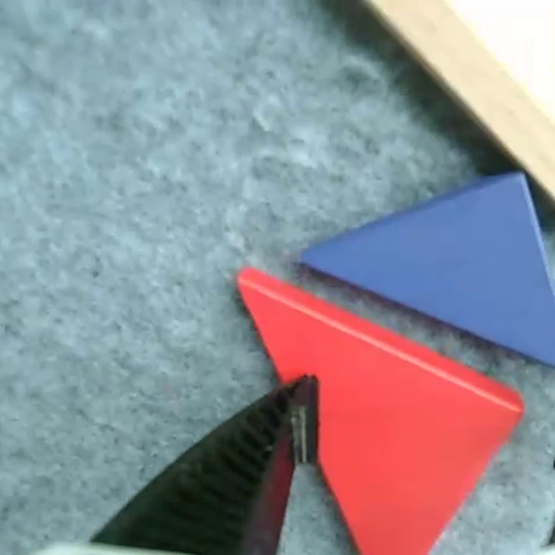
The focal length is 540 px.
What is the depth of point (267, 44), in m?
0.106
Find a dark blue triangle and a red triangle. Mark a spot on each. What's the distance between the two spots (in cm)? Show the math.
Dark blue triangle: at (461, 267), depth ≈ 10.9 cm
Red triangle: at (389, 436), depth ≈ 12.2 cm
Difference in the image plane ≈ 4.0 cm
Depth difference = 12.2 - 10.9 = 1.3 cm
Total distance = √(difference in the image plane² + depth difference²) = √(4.0² + 1.3²) = 4.2 cm
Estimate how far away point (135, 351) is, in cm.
12.7
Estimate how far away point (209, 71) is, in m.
0.108
